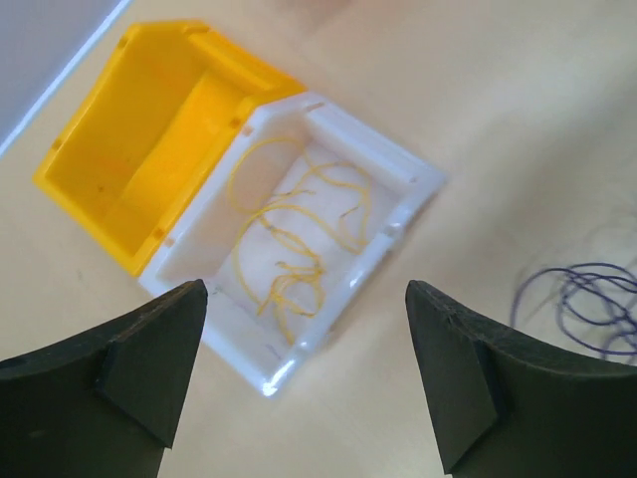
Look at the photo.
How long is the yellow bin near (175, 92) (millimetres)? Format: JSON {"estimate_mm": 177}
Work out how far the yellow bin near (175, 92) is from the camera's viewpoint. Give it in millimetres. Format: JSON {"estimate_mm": 332}
